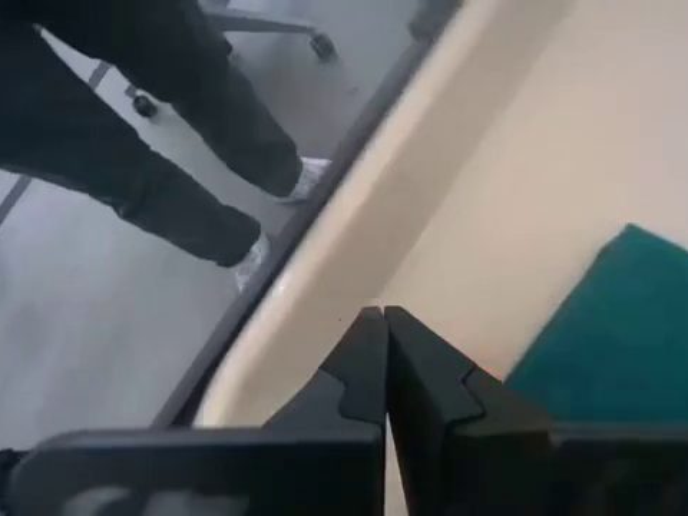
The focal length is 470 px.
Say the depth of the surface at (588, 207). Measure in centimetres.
12.1 centimetres.
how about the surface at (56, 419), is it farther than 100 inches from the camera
No.
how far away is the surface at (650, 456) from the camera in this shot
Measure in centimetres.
3.4 centimetres.
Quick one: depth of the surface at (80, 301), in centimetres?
130.4 centimetres.
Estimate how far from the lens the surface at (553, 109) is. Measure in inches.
5.3 inches.
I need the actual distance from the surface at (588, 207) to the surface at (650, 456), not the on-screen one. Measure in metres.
0.100 metres.
